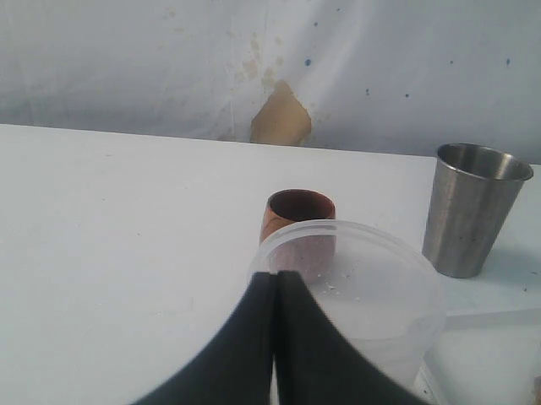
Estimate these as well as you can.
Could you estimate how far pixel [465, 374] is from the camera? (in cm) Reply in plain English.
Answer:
Around 33 cm.
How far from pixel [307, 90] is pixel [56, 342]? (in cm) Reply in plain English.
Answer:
About 56 cm.
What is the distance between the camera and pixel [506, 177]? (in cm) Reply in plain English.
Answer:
Maybe 42 cm.
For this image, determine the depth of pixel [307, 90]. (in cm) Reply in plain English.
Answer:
It's 75 cm away.
